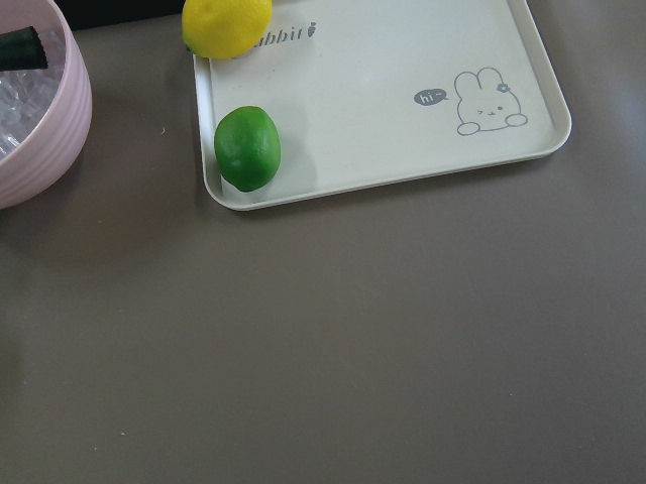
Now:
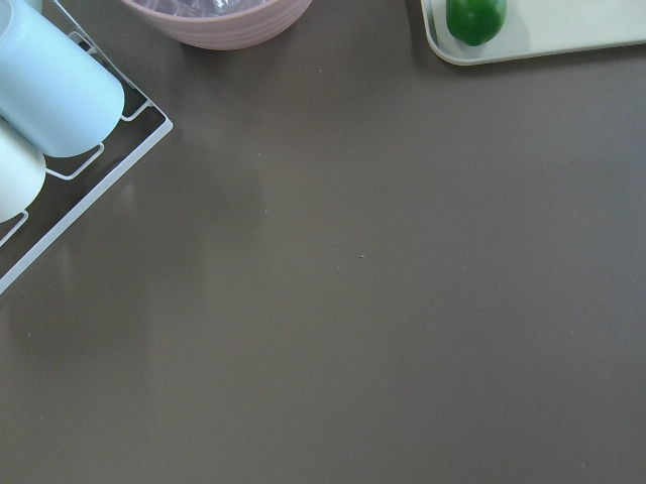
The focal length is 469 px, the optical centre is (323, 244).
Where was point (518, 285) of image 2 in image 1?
[295, 464]
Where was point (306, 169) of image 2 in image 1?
[73, 332]
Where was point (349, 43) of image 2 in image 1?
[132, 191]
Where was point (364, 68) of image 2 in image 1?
[145, 216]
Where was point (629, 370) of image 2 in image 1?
out of view
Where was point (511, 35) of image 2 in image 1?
[298, 174]
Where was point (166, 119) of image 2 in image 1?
out of view
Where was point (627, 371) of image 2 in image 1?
out of view
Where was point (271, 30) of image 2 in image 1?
[12, 195]
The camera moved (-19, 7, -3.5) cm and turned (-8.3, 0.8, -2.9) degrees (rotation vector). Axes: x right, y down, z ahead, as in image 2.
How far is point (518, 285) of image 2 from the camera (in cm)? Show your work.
In image 1: (295, 464)
Lens distortion: small
Corrected for the turn = (295, 464) rotated by (8.3, -0.8, 2.9) degrees = (281, 384)
Parallax in x = 281 - 518 = -237 px
Pixels from centre = 281 - 323 = -42 px
Depth = (focal length * move right - pixels from centre * move ahead) / parallax = (469 * (-19) - (-42) * (-3.5)) / (-237) = (-8911 - 147) / (-237) = -9058 / (-237) = 38.2 cm
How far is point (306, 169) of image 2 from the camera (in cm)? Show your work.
In image 1: (73, 332)
Lens distortion: small
Corrected for the turn = (73, 332) rotated by (8.3, -0.8, 2.9) degrees = (66, 251)
Parallax in x = 66 - 306 = -240 px
Pixels from centre = 66 - 323 = -257 px
Depth = (focal length * move right - pixels from centre * move ahead) / parallax = (469 * (-19) - (-257) * (-3.5)) / (-240) = (-8911 - 899.5) / (-240) = -9810.5 / (-240) = 40.9 cm
